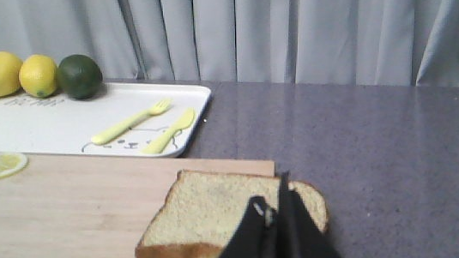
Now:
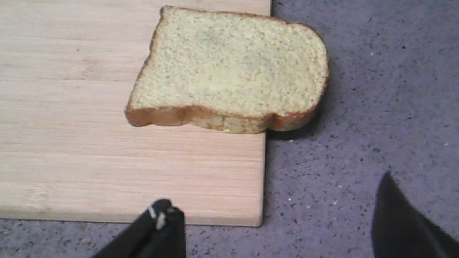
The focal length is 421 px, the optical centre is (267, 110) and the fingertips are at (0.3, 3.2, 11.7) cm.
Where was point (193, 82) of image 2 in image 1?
[202, 225]
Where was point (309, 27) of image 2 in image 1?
[308, 184]
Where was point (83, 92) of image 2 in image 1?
[97, 239]
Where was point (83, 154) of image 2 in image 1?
out of view
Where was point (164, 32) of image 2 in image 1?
[179, 188]
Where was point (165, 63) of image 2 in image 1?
[177, 210]
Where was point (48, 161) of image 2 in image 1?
out of view
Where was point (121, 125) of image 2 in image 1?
out of view
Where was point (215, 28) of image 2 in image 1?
[225, 185]
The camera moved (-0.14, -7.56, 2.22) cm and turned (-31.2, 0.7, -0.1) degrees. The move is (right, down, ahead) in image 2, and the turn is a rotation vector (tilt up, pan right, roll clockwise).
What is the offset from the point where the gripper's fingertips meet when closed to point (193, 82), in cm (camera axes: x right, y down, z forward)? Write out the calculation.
Same point in image 1: (202, 225)
Lens distortion: small
Corrected for the turn = (202, 225) rotated by (31.2, -0.7, 0.1) degrees = (196, -10)
Parallax in y = -10 - 82 = -92 px
Pixels from centre = -10 - 110 = -120 px
Depth = (focal length · move down - pixels from centre · move ahead) / parallax = (421 · (-7.56) - (-120) · 2.22) / (-92) = (-3182.76 - (-266.4)) / (-92) = -2916.36 / (-92) = 31.7 cm
Right of the camera = (x - centre x) · depth / focal length = (193 - 267) · 31.7 / 421 = -5.6 cm
Down from the camera = (y - centre y) · depth / focal length = (82 - 110) · 31.7 / 421 = -2.1 cm
Offset = (right, down, depth) - fingertips = (-5.6, -2.1, 31.7) - (0.3, 3.2, 11.7) = (-5.9, -5.3, 20.0) cm
Between the fingers? no
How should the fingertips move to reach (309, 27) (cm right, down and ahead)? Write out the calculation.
Same point in image 1: (308, 184)
Lens distortion: small
Corrected for the turn = (308, 184) rotated by (31.2, -0.7, 0.1) degrees = (305, -53)
Parallax in y = -53 - 27 = -80 px
Pixels from centre = -53 - 110 = -163 px
Depth = (focal length · move down - pixels from centre · move ahead) / parallax = (421 · (-7.56) - (-163) · 2.22) / (-80) = (-3182.76 - (-361.86)) / (-80) = -2820.9 / (-80) = 35.3 cm
Right of the camera = (x - centre x) · depth / focal length = (309 - 267) · 35.3 / 421 = 3.5 cm
Down from the camera = (y - centre y) · depth / focal length = (27 - 110) · 35.3 / 421 = -7.0 cm
Offset = (right, down, depth) - fingertips = (3.5, -7.0, 35.3) - (0.3, 3.2, 11.7) = (3.2, -10.2, 23.6) cm
Between the fingers? no
